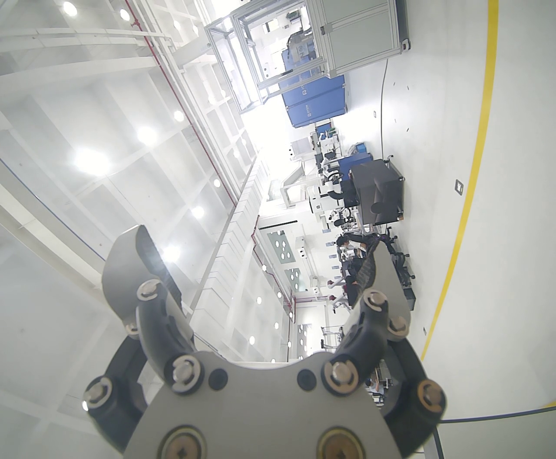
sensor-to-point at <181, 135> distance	512 cm.
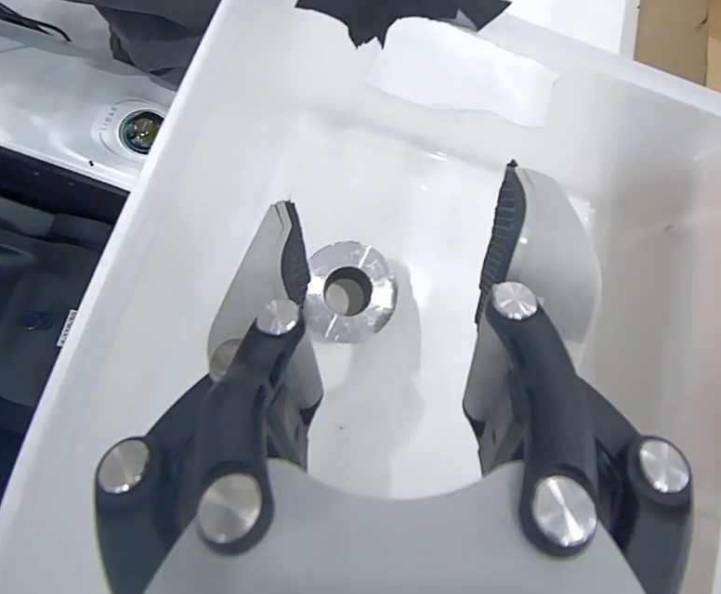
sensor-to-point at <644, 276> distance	19 cm.
